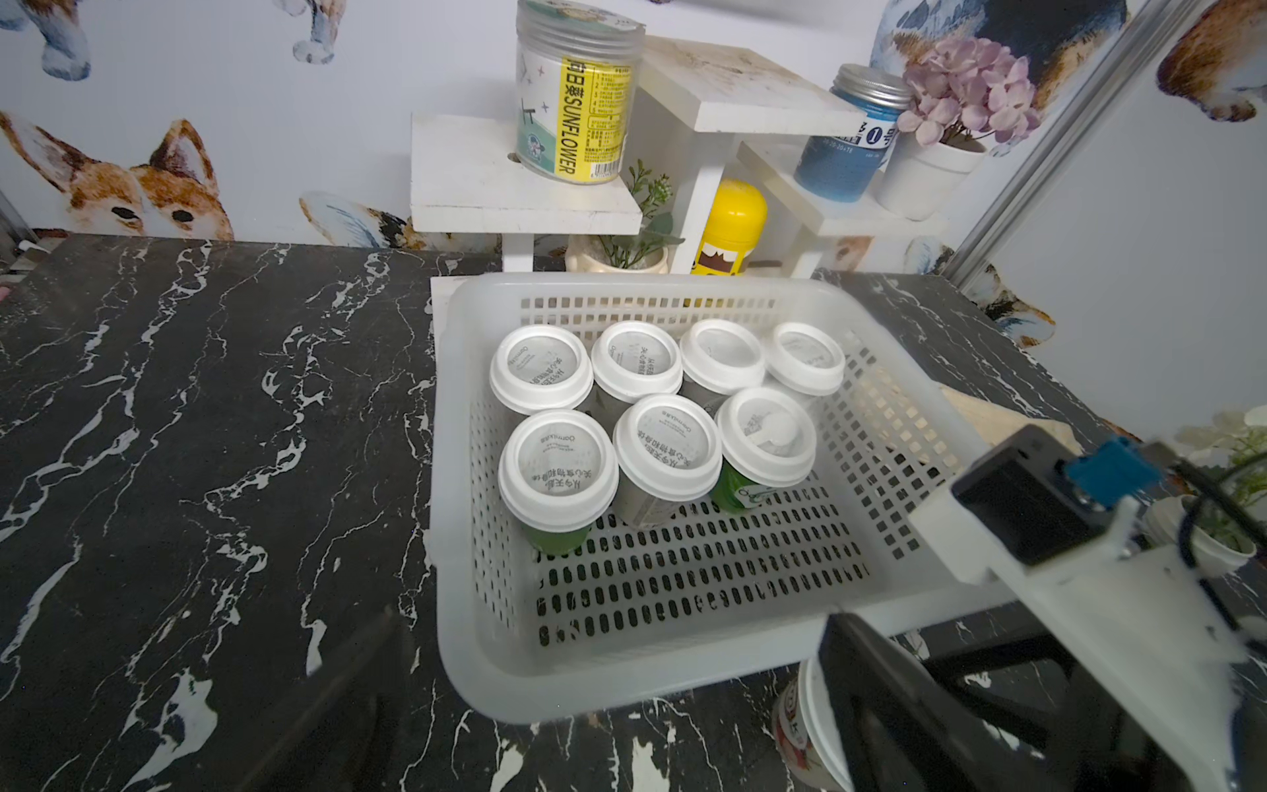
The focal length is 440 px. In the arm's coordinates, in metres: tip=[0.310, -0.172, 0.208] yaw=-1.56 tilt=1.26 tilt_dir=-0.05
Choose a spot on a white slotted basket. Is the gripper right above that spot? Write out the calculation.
White slotted basket: at (697, 600)
Going straight down, the gripper lands at: (570, 725)
Offset right in the picture ≈ 0.091 m
Offset up in the picture ≈ 0.084 m
Picture right, in the arm's axes = (cos(yaw), sin(yaw)) = (cos(-1.56), sin(-1.56)) = (0.011, -1.000)
Picture up, in the arm's axes = (-sin(yaw), cos(yaw)) = (1.000, 0.011)
Move = offset right * picture right + offset up * picture up = 0.091 * (0.011, -1.000) + 0.084 * (1.000, 0.011) = (0.085, -0.090) m
Goal = tip + move = (0.310, -0.172) + (0.085, -0.090) = (0.395, -0.262) m
Distance to move = sqrt(0.085^2 + (-0.090)^2) = 0.124 m
Lined up (within 0.02 m)? 0.124 >= 0.02, so no
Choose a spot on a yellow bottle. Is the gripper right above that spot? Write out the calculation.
Yellow bottle: at (736, 218)
Going straight down, the gripper lands at: (570, 725)
Offset right in the picture ≈ 0.124 m
Offset up in the picture ≈ 0.368 m
Picture right, in the arm's axes = (cos(yaw), sin(yaw)) = (cos(-1.56), sin(-1.56)) = (0.011, -1.000)
Picture up, in the arm's axes = (-sin(yaw), cos(yaw)) = (1.000, 0.011)
Move = offset right * picture right + offset up * picture up = 0.124 * (0.011, -1.000) + 0.368 * (1.000, 0.011) = (0.369, -0.120) m
Goal = tip + move = (0.310, -0.172) + (0.369, -0.120) = (0.679, -0.292) m
Distance to move = sqrt(0.369^2 + (-0.120)^2) = 0.388 m
Lined up (within 0.02 m)? 0.388 >= 0.02, so no
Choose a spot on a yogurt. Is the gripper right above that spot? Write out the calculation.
Yogurt: at (666, 438)
Going straight down, the gripper lands at: (570, 725)
Offset right in the picture ≈ 0.054 m
Offset up in the picture ≈ 0.150 m
Picture right, in the arm's axes = (cos(yaw), sin(yaw)) = (cos(-1.56), sin(-1.56)) = (0.011, -1.000)
Picture up, in the arm's axes = (-sin(yaw), cos(yaw)) = (1.000, 0.011)
Move = offset right * picture right + offset up * picture up = 0.054 * (0.011, -1.000) + 0.150 * (1.000, 0.011) = (0.151, -0.052) m
Goal = tip + move = (0.310, -0.172) + (0.151, -0.052) = (0.461, -0.224) m
Distance to move = sqrt(0.151^2 + (-0.052)^2) = 0.160 m
Lined up (within 0.02 m)? 0.160 >= 0.02, so no
